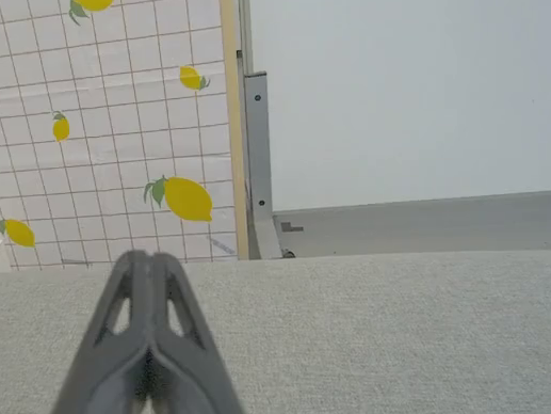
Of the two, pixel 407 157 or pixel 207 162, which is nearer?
pixel 207 162

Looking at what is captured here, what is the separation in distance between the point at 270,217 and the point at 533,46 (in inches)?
20.88

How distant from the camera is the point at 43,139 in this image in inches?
33.56

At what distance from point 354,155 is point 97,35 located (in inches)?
21.59

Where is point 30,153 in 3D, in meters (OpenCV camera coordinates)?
(-0.423, -0.097, 0.861)

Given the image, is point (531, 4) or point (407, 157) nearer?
point (531, 4)

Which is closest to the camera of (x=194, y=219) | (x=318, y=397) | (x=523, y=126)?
(x=318, y=397)

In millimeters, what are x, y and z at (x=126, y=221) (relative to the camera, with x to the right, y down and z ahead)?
(-265, 26, 929)

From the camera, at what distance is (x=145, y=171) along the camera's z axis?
89.1cm

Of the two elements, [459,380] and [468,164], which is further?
[468,164]

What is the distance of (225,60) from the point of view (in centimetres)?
82.5

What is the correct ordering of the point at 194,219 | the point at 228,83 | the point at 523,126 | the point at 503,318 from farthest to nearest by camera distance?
the point at 523,126 → the point at 194,219 → the point at 228,83 → the point at 503,318

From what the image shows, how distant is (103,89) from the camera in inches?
32.50

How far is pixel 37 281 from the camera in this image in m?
0.413

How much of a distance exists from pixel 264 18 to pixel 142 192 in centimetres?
38.1

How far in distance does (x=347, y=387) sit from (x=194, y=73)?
632 millimetres

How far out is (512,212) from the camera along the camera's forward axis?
3.874ft

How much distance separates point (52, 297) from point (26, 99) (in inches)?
22.01

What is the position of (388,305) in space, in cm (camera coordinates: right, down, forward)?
(7.1, 6.5, 37.8)

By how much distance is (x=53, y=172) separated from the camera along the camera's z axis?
879 mm

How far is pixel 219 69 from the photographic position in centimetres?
83.2

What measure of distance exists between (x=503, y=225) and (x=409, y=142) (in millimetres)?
266

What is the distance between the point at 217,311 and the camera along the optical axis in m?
0.367
